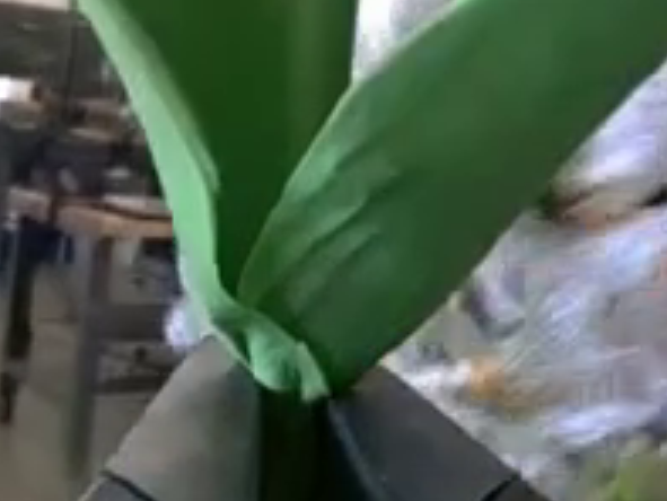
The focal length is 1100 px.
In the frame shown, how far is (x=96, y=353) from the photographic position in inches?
147.02

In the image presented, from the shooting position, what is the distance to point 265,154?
0.326 ft

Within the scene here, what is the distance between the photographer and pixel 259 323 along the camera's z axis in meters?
0.096

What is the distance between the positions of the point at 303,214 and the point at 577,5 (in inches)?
1.10

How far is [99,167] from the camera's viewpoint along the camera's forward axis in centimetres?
420.0

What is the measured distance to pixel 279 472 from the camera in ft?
0.299

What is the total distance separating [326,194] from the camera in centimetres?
9.3

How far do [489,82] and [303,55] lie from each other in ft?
0.059

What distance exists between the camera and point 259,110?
0.325 feet

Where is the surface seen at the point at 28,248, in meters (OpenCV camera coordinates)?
(-1.169, -0.007, 4.093)

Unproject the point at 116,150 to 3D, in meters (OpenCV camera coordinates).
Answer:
(-0.853, -0.391, 4.214)

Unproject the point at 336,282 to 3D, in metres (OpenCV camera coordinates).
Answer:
(0.000, 0.003, 0.095)

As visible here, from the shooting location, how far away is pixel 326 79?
0.100 metres

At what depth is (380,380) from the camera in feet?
0.311
